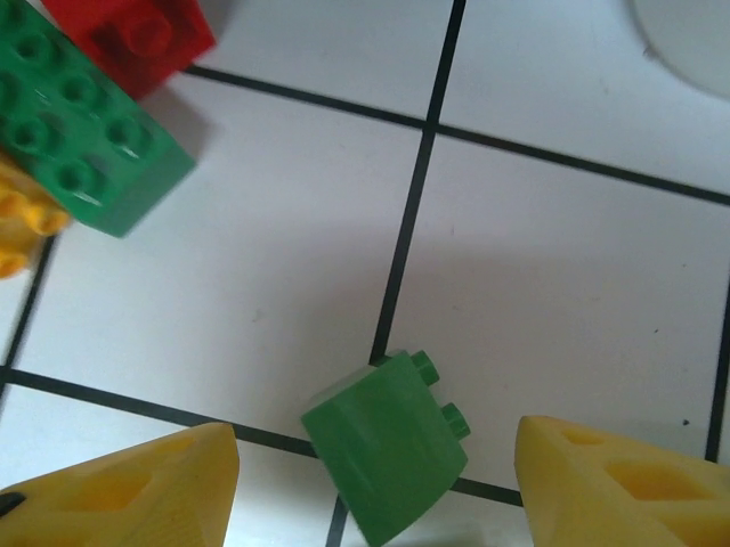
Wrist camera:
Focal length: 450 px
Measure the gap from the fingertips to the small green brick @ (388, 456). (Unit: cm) My estimate: 0.7 cm.
